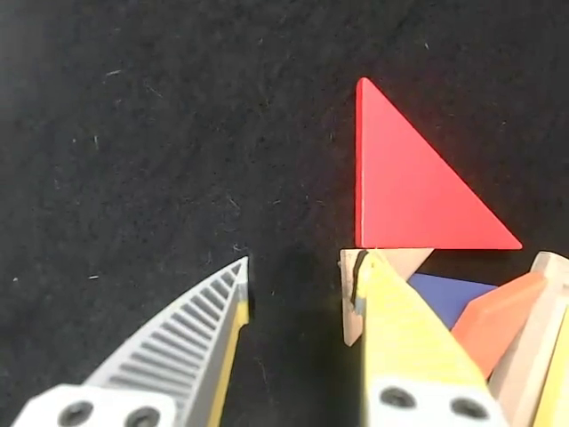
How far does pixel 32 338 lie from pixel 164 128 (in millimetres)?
92

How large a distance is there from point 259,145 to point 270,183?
0.63 inches

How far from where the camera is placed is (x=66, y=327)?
0.15 meters

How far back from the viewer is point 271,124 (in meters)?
0.16

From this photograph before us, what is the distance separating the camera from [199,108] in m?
0.16

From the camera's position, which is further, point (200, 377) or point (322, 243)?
point (322, 243)

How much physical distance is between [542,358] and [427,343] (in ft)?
0.35

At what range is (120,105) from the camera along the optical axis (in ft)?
0.52

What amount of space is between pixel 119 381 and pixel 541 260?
168mm

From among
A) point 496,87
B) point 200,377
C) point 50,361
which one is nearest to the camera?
point 200,377

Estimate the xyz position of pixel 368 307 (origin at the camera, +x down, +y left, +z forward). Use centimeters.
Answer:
(2.6, -2.5, 10.7)

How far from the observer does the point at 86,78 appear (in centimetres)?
15.6

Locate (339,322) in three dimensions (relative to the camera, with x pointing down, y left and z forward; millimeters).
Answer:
(46, -26, 162)

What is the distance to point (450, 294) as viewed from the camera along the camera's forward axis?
6.28 inches

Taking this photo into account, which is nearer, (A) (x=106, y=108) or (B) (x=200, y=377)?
(B) (x=200, y=377)

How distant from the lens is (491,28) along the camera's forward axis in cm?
17.5

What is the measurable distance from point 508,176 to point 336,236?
7.9 centimetres

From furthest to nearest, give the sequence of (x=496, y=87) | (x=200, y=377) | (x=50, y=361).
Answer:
(x=496, y=87), (x=50, y=361), (x=200, y=377)

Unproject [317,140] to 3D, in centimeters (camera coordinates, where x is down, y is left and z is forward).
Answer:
(-2.7, -1.7, 16.4)

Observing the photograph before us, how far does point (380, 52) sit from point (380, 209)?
0.07m

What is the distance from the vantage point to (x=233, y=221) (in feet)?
0.52

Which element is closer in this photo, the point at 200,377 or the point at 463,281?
the point at 200,377

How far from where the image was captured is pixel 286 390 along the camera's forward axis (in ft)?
0.52
